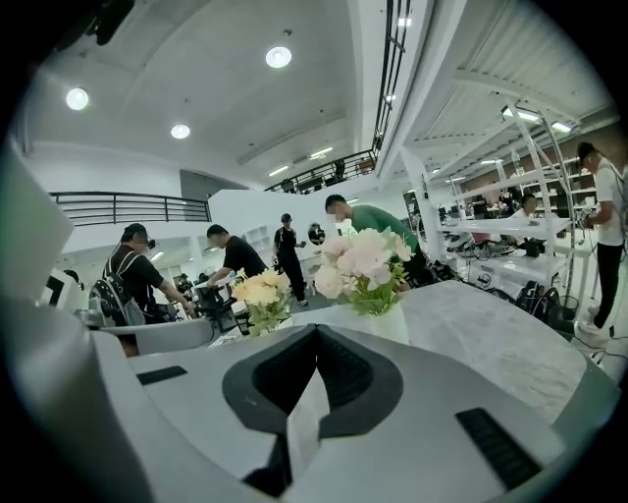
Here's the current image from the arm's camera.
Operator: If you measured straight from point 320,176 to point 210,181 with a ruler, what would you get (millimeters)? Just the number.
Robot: 4435
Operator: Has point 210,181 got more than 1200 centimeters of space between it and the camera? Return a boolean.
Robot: False
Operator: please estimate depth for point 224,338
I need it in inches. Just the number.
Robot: 23
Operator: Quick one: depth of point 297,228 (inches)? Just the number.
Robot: 149
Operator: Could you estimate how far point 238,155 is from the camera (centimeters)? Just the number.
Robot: 548
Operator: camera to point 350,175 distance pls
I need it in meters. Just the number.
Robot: 5.14
